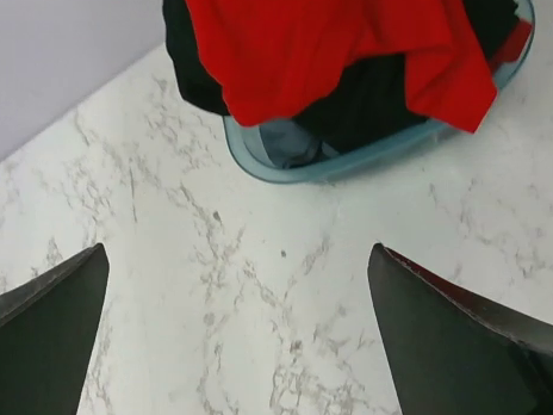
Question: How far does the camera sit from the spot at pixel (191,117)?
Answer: 22 in

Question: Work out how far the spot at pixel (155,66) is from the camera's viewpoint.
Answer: 25 in

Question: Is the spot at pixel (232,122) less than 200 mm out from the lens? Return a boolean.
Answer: False

